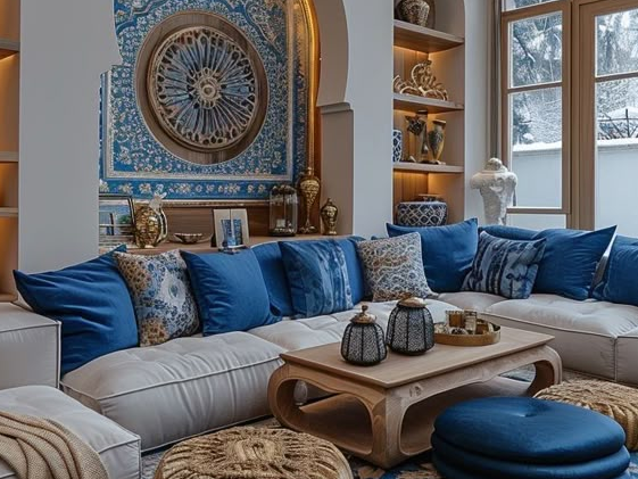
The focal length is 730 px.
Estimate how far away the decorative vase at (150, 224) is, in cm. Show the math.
Edge pixels: (155, 194), (157, 246)
Physical span ≈ 28.6 cm
Apparent span = √((157 − 155)² + (246 − 194)²) = 52 px
Distance from the camera = focal length × physical span ÷ apparent span = 730 × 28.6 ÷ 52 = 401.5 cm
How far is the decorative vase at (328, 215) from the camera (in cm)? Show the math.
Edge pixels: (329, 199), (327, 235)
Physical span ≈ 24.6 cm
Apparent span = √((329 − 327)² + (235 − 199)²) = 36 px
Distance from the camera = focal length × physical span ÷ apparent span = 730 × 24.6 ÷ 36 = 498.8 cm
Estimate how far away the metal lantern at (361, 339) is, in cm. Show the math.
Edge pixels: (363, 304), (363, 367)
Physical span ≈ 24.4 cm
Apparent span = 367 − 304 = 63 px
Distance from the camera = focal length × physical span ÷ apparent span = 730 × 24.4 ÷ 63 = 282.7 cm
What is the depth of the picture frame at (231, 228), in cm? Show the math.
Edge pixels: (230, 207), (230, 248)
Physical span ≈ 24.7 cm
Apparent span = 248 − 207 = 41 px
Distance from the camera = focal length × physical span ÷ apparent span = 730 × 24.7 ÷ 41 = 439.8 cm
